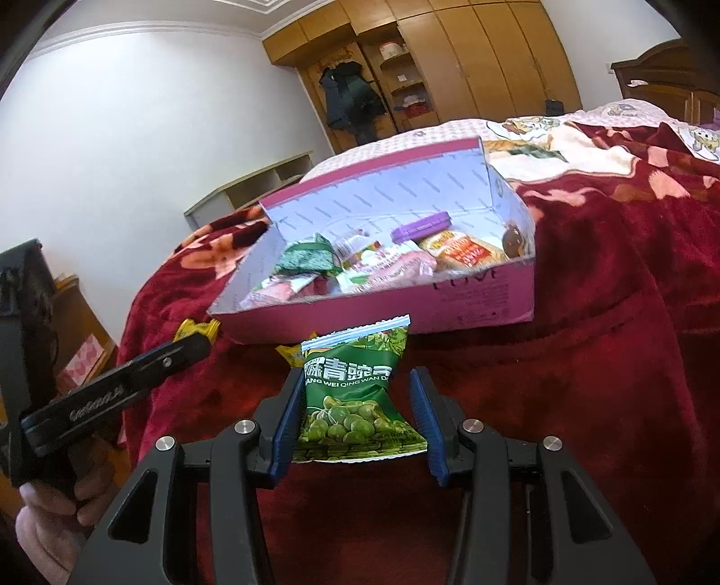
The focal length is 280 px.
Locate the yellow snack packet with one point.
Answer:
[198, 329]

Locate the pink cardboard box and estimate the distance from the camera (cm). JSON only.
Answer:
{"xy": [450, 302], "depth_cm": 16.1}

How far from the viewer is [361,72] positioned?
2.423 meters

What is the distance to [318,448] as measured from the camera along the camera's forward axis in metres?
0.091

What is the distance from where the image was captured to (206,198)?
52.05 inches

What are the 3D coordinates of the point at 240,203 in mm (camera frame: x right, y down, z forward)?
(-730, -603, 1507)

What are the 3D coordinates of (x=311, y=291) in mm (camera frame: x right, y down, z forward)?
(-43, -9, 244)

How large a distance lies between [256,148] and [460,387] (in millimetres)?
2530

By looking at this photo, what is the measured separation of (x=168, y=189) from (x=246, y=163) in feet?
2.627

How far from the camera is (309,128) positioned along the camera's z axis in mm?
2802

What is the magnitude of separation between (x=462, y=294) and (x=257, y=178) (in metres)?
1.829

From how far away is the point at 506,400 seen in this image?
0.424ft

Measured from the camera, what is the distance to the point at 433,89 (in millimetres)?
2061

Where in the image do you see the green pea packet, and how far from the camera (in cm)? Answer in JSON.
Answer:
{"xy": [356, 396], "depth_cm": 10.0}

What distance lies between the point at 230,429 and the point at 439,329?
0.144 meters

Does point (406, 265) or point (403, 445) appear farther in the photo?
point (406, 265)

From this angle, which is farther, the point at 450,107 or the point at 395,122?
the point at 395,122

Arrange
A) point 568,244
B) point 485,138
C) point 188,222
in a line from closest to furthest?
1. point 568,244
2. point 485,138
3. point 188,222

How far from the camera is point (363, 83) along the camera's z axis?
243.6 cm

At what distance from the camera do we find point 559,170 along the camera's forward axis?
1.110 feet
